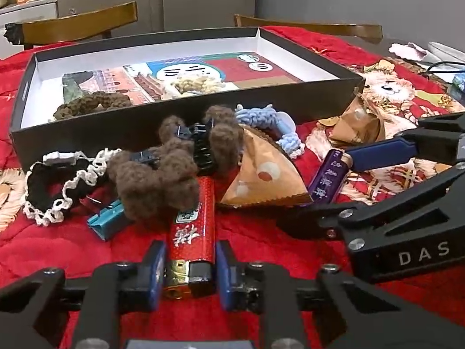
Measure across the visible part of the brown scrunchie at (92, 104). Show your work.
Real span ≈ 6.5 cm
Edge pixels: (56, 110), (128, 96)
Apparent span = √((128 - 56)² + (110 - 96)²) = 73 px
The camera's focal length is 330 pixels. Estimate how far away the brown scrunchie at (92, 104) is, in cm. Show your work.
Depth = focal length × real span / apparent span = 330 × 6.5 / 73 = 29.4 cm
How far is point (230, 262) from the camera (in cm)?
11.7
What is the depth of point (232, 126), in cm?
20.3
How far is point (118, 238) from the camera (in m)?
0.184
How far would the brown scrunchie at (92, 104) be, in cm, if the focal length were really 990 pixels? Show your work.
Depth = focal length × real span / apparent span = 990 × 6.5 / 73 = 88.2 cm
